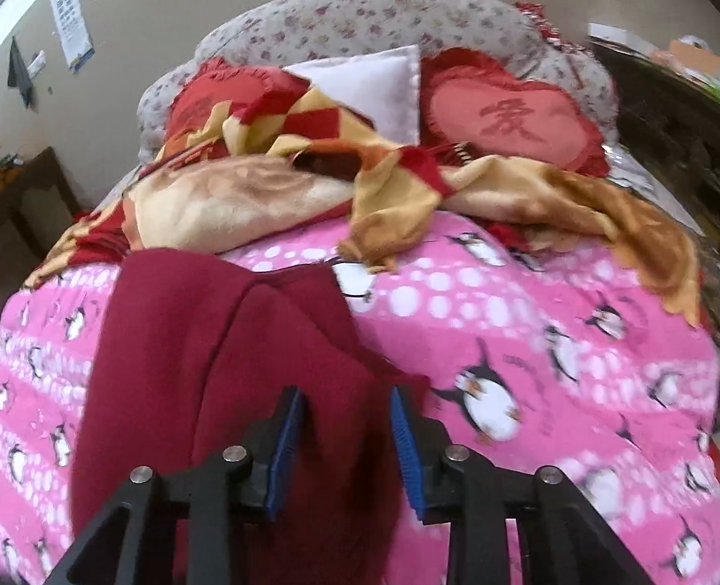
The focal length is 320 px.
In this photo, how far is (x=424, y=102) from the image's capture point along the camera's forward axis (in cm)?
57.2

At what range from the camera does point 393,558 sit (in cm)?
13.0

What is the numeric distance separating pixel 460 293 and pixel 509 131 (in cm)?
47.9

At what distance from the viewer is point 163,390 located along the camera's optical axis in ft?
0.379

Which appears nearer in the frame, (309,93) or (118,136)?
(309,93)

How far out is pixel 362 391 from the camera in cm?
11.9

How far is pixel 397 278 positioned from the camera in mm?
212

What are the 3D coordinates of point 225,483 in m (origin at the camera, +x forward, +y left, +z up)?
(0.058, 0.031, -0.043)

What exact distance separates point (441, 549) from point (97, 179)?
6.071 ft

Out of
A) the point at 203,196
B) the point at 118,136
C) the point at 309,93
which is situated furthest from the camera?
the point at 118,136

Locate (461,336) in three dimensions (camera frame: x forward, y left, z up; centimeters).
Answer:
(18.2, -6.1, -2.6)

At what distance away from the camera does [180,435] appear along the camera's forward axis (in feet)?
0.349

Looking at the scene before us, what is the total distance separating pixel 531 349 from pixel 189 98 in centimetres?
78.1

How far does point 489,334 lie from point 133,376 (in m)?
0.197

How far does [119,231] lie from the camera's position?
0.272 meters

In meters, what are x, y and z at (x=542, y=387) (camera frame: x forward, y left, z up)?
(0.168, -0.114, -0.057)

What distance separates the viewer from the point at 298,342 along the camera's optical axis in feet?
0.420

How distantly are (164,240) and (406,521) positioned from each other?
27.2 cm

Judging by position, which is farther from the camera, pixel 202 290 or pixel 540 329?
pixel 540 329

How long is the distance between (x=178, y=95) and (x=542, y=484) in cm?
95.6

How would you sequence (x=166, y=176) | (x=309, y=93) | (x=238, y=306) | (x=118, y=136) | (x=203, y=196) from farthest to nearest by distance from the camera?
(x=118, y=136) → (x=309, y=93) → (x=166, y=176) → (x=203, y=196) → (x=238, y=306)

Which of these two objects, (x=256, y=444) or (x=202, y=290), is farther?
(x=202, y=290)

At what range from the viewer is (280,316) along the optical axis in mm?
135
